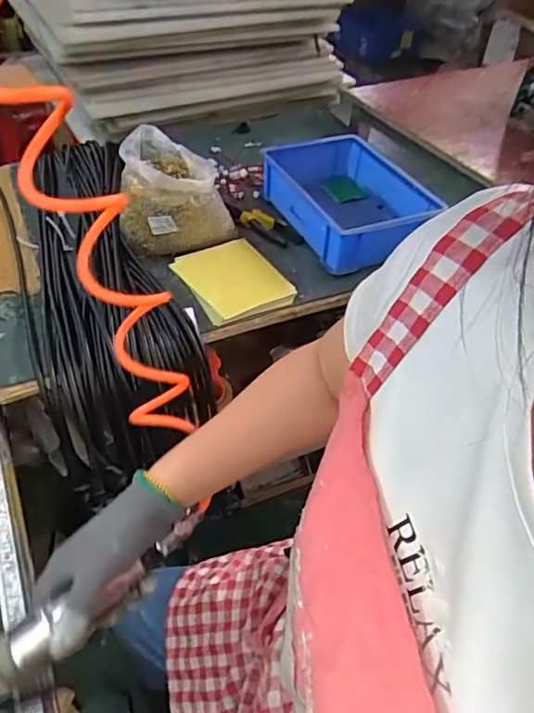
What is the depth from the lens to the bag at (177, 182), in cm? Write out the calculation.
Opposite edges: (153, 125), (153, 255)
Actual size across the line of sight ≈ 21.0 cm
Size in the image = 255 - 125 = 130 px
Focal length ≈ 560 px
Depth = focal length · actual size / size in the image = 560 · 21.0 / 130 = 90.5 cm
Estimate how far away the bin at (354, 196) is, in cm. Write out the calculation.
Opposite edges: (276, 146), (377, 265)
Actual size across the line of sight ≈ 27.4 cm
Size in the image = √((377 - 276)² + (265 - 146)²) = 156 px
Depth = focal length · actual size / size in the image = 560 · 27.4 / 156 = 98.4 cm
